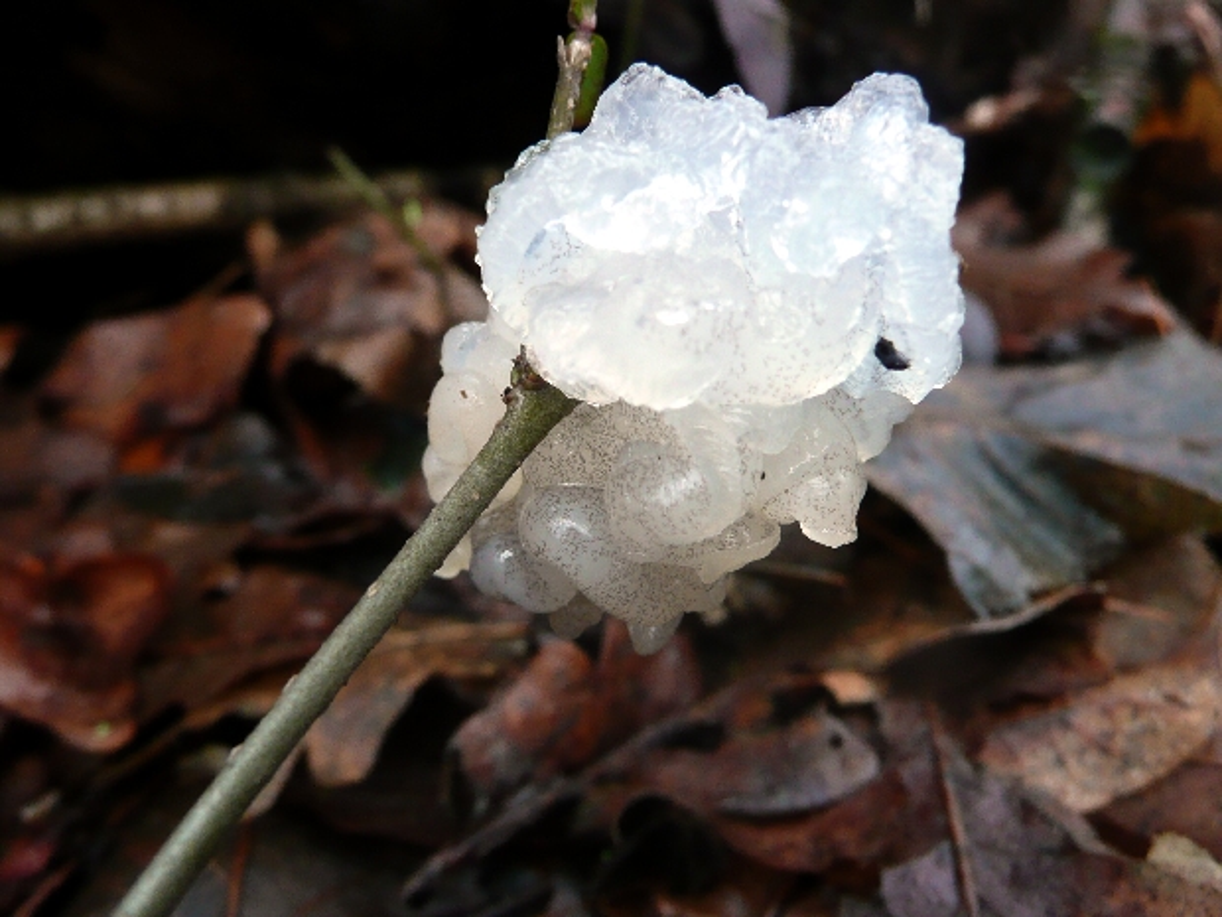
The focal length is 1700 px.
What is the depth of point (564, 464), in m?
0.124
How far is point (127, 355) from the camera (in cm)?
23.6
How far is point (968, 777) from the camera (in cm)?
15.0
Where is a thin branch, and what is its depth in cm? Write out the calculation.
Position in the image: (385, 206)
Edges: (330, 148), (442, 273)
Size in pixels = sqrt((442 - 330)^2 + (273 - 148)^2) = 168 px
Actual size: about 2.3 cm
Depth = focal length * actual size / size in pixels = 1700 * 2.3 / 168 = 23.3 cm
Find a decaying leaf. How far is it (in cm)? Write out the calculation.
Position in the image: (570, 710)
Edges: (460, 766), (690, 651)
Size in pixels = sqrt((690 - 460)^2 + (766 - 651)^2) = 257 px
Actual size: about 2.4 cm
Depth = focal length * actual size / size in pixels = 1700 * 2.4 / 257 = 15.9 cm
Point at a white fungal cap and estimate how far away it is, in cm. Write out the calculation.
Position in the image: (700, 338)
Edges: (503, 598), (905, 77)
Size in pixels = sqrt((905 - 503)^2 + (598 - 77)^2) = 658 px
Actual size: about 4.4 cm
Depth = focal length * actual size / size in pixels = 1700 * 4.4 / 658 = 11.4 cm
